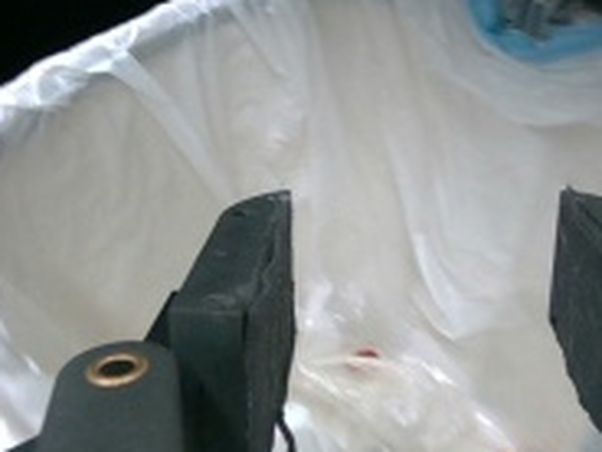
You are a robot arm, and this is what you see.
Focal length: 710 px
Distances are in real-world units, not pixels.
the spot at pixel (381, 381) / the spot at pixel (86, 24) distance: 97.4 centimetres.
3D distance between the spot at pixel (17, 388) and the spot at pixel (188, 21): 13.9 centimetres.
d(the spot at pixel (570, 116), the spot at pixel (99, 325)): 18.2 centimetres.
the spot at pixel (188, 21) camera distance: 23.8 centimetres.
shallower of the spot at pixel (570, 116) and the spot at pixel (73, 332): The spot at pixel (570, 116).
range to the spot at pixel (381, 381): 33.2 centimetres.
